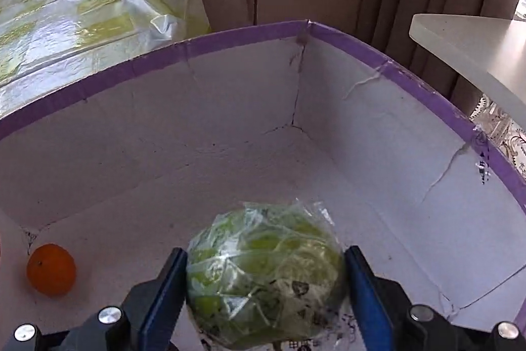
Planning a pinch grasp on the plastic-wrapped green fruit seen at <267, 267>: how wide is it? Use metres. 0.052
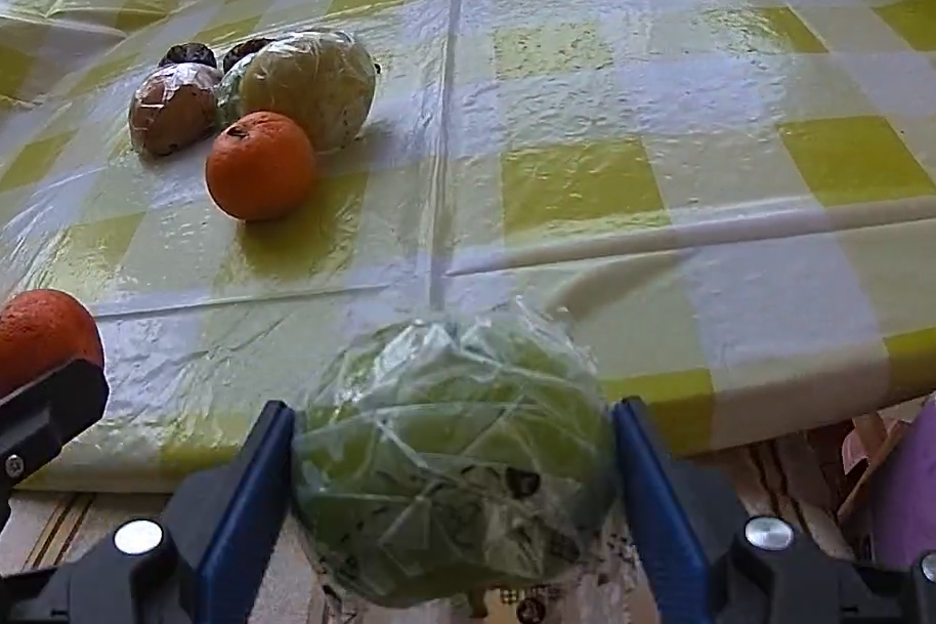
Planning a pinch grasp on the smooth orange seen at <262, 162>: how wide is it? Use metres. 0.044
